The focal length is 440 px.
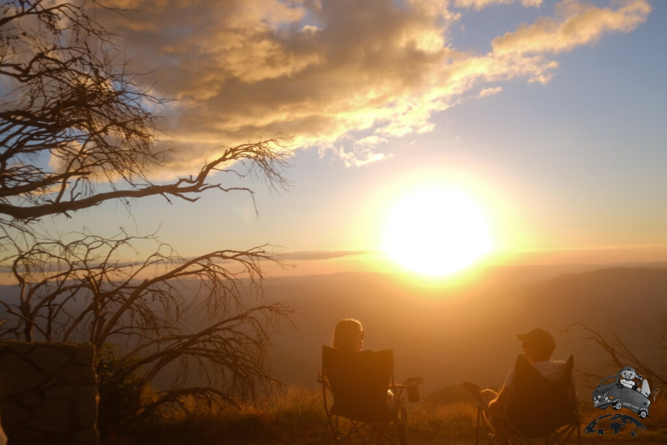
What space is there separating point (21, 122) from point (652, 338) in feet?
33.2

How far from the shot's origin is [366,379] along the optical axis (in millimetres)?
3576

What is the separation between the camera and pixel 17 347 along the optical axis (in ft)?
10.7

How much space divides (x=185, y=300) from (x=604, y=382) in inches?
199

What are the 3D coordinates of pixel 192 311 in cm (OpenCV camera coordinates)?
(-183, 115, 572)

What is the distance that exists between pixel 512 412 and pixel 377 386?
102 cm

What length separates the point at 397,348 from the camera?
61.9 meters

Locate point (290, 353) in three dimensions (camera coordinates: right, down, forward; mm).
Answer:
(-6176, 18667, 62938)

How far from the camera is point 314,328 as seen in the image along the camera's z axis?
73062mm

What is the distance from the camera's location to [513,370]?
10.6ft

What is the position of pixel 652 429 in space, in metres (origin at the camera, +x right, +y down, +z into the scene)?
(3.96, 2.56, 5.48)

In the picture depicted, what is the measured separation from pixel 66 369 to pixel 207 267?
243cm

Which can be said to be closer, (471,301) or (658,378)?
(658,378)

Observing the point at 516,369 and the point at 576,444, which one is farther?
the point at 576,444

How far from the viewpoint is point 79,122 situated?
3994mm

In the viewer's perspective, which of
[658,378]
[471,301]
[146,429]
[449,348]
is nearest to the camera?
[146,429]

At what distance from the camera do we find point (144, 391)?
213 inches

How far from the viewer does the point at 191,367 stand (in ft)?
20.2

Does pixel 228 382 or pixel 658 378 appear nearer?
pixel 228 382

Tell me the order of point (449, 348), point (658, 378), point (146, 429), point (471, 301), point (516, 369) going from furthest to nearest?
1. point (471, 301)
2. point (449, 348)
3. point (658, 378)
4. point (146, 429)
5. point (516, 369)

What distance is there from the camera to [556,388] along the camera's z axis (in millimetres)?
3125

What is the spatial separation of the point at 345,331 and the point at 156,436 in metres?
2.46

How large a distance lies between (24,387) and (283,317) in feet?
10.3
